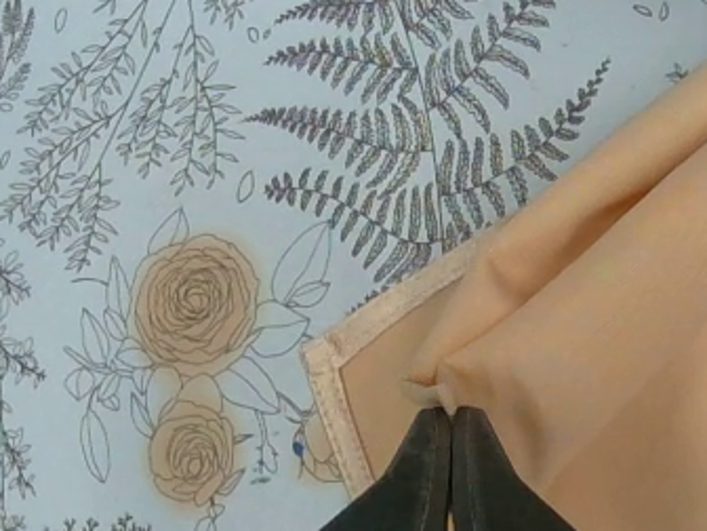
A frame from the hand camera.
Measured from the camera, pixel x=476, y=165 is 21.8 cm away.
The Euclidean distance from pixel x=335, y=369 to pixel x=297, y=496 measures 3.4 cm.
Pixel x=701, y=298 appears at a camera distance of 15.7 cm.
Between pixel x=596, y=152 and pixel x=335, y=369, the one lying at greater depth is pixel x=335, y=369.
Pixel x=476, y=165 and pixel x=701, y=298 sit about 7.8 cm from each other.
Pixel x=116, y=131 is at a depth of 26.1 cm.
